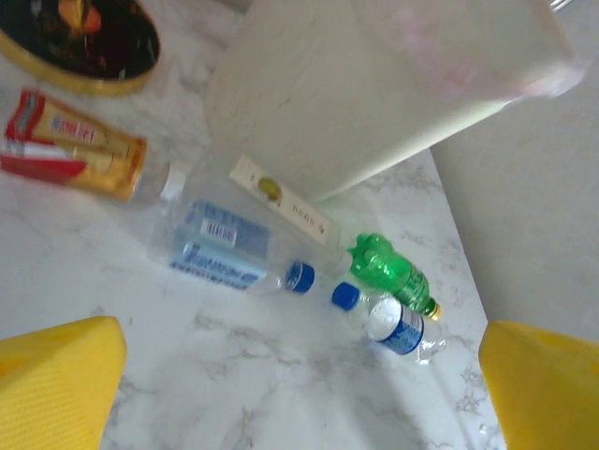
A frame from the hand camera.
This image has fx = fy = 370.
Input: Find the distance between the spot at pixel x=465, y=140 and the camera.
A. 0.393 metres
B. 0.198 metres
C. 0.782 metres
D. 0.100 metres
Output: C.
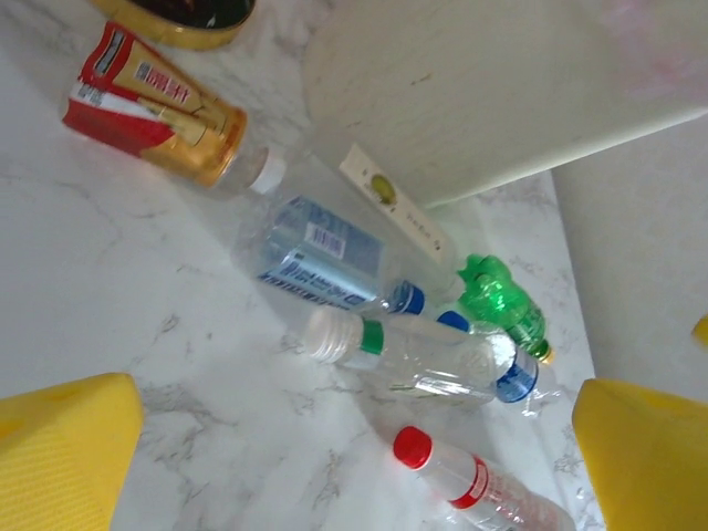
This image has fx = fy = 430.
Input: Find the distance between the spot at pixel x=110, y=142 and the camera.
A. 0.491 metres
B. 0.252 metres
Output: B.
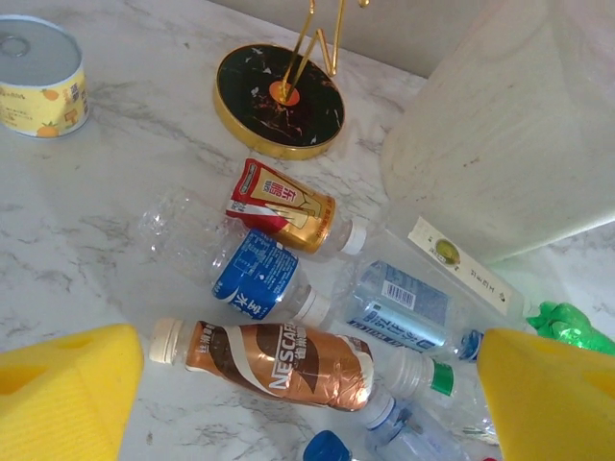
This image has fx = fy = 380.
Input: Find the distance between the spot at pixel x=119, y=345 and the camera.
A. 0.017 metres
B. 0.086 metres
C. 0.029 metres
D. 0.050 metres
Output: B.
